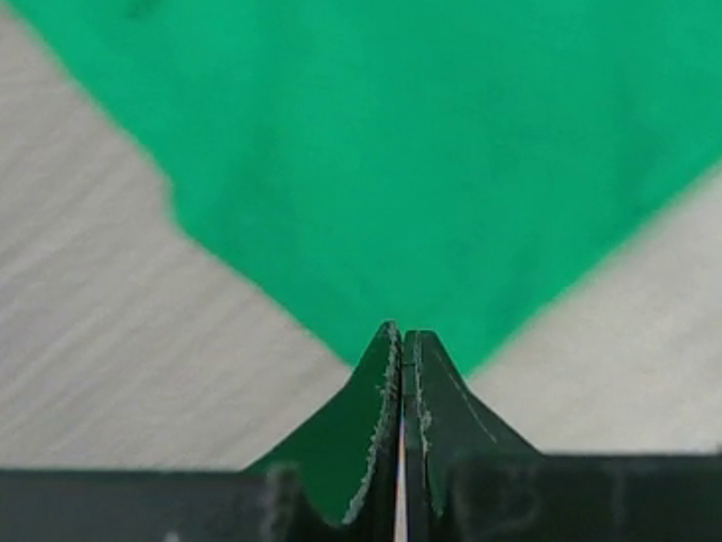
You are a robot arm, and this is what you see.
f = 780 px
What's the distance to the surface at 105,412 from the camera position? Somewhere near 33.1cm.
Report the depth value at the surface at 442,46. Depth: 25.3cm.
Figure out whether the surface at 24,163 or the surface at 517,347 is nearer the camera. The surface at 517,347.
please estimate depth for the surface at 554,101 24.3cm or so.
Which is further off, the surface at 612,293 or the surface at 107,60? The surface at 107,60 is deeper.
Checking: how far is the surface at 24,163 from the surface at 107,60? Somewhere around 6.0cm.
